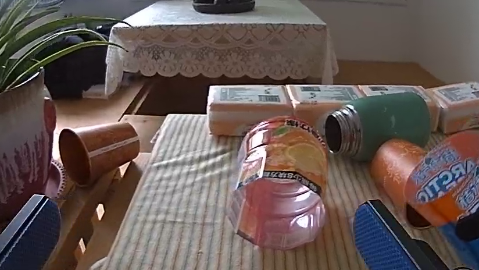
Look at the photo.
Would sliding the brown cup a little leftward in the image bring it nearer to the green flask?
=> No
Is the green flask closest to the left or right edge of the photo?
=> Right
If the camera wanted to lean toward the brown cup, which way would it lean, right or left?
=> Left
